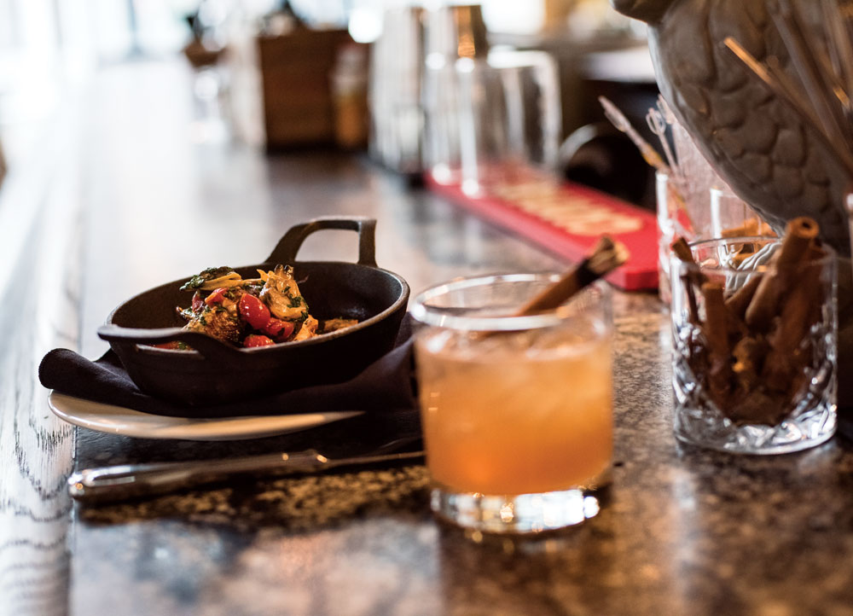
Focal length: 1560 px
### What depth would a depth sensor at the camera report for the black cloth napkin (centimetres)? Roughly is fine.
About 71 centimeters

### Do you know how wide the glass tumbler in background at pixel (x=514, y=404) is (centimetres)? Roughly is fine.
About 8 centimeters

### camera to the white oval plate distance pls
Report lengths in centimetres. Roughly is fine.
About 71 centimeters

### i need the depth for the cast iron skillet
Report lengths in centimetres. Roughly is fine.
About 71 centimeters

### how far away is the knife from the camera in this shot
Report lengths in centimetres. Roughly is fine.
About 69 centimeters

